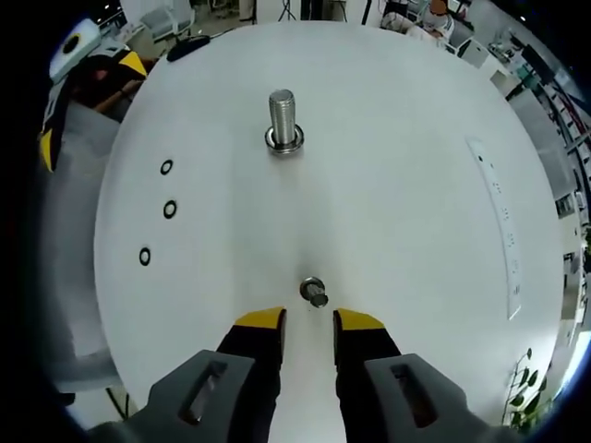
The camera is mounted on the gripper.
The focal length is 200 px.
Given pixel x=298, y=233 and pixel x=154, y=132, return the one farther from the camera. Pixel x=154, y=132
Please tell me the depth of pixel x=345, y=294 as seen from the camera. 149 mm
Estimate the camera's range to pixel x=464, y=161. 188 mm
